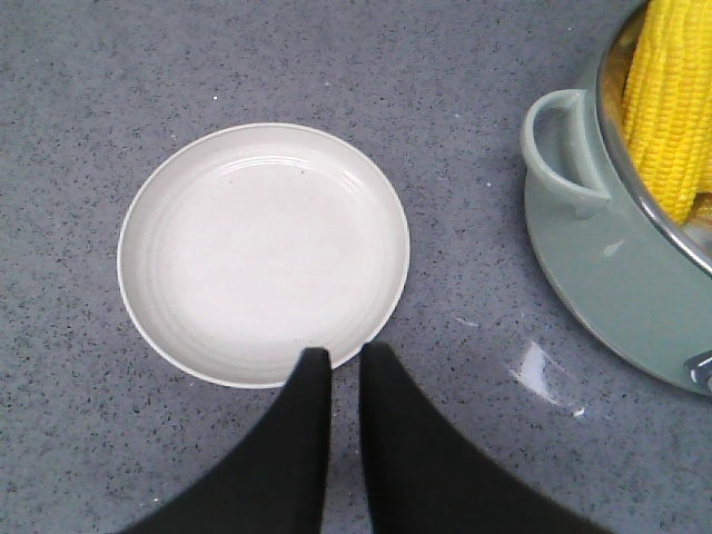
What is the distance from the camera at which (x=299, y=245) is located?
1.287 ft

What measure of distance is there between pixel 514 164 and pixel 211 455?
305 millimetres

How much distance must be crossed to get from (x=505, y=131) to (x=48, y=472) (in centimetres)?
40.1

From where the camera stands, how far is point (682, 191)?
1.038 feet

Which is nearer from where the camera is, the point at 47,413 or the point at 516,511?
the point at 516,511

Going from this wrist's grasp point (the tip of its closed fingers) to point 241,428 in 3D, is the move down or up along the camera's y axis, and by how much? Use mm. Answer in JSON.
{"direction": "down", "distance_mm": 85}

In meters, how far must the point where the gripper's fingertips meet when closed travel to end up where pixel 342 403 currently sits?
0.24

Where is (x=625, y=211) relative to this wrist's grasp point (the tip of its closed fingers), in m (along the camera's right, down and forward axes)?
(0.141, -0.046, 0.158)

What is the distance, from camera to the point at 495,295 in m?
0.39

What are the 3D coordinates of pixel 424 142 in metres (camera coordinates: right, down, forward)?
(0.065, -0.081, 0.444)

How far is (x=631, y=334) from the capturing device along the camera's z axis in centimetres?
32.1

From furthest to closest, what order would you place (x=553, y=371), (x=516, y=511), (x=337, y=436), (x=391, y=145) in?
(x=391, y=145)
(x=553, y=371)
(x=337, y=436)
(x=516, y=511)

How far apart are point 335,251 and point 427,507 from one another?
32.8 centimetres

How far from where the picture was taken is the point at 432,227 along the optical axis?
41.1cm

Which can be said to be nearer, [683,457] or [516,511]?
[516,511]

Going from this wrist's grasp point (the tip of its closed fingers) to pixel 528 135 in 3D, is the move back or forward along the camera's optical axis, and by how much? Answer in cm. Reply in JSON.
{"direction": "forward", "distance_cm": 17.6}

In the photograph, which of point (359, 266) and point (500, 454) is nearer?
point (500, 454)

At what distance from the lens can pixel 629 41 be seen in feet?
1.04

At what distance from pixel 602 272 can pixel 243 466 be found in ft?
0.94

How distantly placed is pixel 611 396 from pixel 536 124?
183mm

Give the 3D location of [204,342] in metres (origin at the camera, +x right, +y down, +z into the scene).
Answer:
(-0.090, 0.064, 0.359)

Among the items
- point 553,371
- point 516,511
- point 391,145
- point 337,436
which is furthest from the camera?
point 391,145

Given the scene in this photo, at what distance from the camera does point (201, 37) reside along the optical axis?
484mm

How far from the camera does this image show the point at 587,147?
299mm

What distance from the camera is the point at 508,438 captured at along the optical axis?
1.149 feet

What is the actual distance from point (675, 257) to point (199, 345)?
27.3 cm

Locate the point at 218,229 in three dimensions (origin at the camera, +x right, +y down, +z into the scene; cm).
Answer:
(-9.0, -1.0, 39.5)
